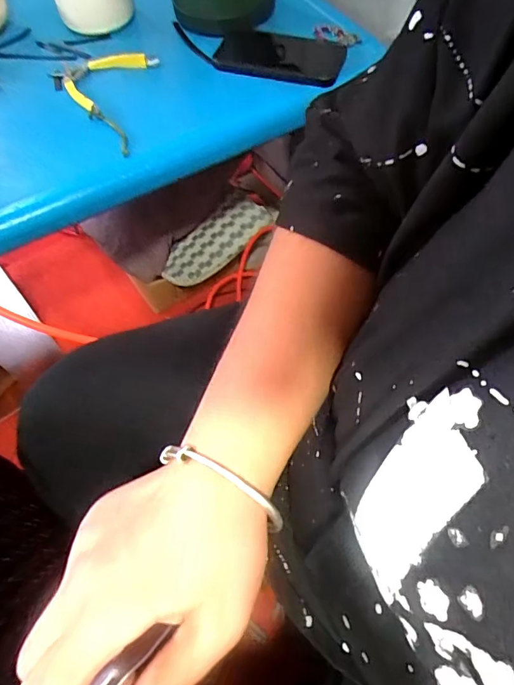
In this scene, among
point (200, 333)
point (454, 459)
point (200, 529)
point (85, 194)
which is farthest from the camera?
point (85, 194)

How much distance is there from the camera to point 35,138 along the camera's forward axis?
1.824 feet

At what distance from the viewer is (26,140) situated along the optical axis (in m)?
0.55

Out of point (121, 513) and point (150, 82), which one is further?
point (150, 82)

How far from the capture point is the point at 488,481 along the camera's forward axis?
0.495ft

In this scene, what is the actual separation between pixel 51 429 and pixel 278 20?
651 mm

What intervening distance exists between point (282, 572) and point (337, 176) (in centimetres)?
30.2

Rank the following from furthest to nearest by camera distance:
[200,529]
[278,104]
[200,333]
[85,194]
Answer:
[278,104] → [85,194] → [200,333] → [200,529]

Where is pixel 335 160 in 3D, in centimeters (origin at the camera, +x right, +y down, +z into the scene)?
(4.4, -10.2, 25.4)

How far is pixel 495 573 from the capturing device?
15.1 centimetres

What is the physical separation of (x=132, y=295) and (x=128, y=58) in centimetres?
52.4

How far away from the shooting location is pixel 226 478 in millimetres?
203

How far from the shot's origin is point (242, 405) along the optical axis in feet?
0.72

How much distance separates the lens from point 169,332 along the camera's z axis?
396 mm

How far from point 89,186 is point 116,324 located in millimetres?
572

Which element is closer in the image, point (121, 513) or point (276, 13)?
point (121, 513)

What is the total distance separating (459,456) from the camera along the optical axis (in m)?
0.16

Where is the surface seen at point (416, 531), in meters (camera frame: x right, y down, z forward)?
(0.060, 0.071, 0.171)

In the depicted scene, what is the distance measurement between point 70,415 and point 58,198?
27.1cm

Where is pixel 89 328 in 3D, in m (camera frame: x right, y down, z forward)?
(-0.400, -0.033, 1.087)

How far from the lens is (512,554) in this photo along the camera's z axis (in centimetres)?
14.7

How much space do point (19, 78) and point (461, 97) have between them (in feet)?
2.18

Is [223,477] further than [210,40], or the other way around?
[210,40]
